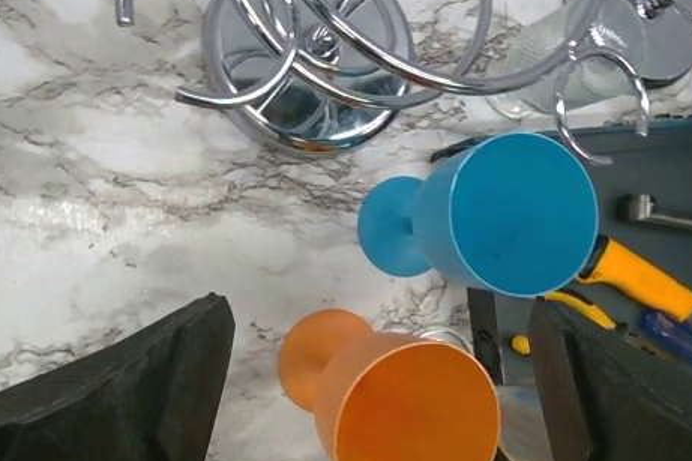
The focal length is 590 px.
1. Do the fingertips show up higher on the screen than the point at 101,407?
Yes.
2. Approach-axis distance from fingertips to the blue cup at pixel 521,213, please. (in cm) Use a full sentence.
Ignoring sideways offset, the blue cup at pixel 521,213 is ahead of the fingertips along the tool axis by 15.1 centimeters.
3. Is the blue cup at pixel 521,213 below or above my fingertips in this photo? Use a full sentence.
In the photo, the blue cup at pixel 521,213 is above the fingertips.
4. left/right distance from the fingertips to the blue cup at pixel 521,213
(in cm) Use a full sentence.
Measured left/right from the fingertips, the blue cup at pixel 521,213 sits 7.5 centimeters to the right.
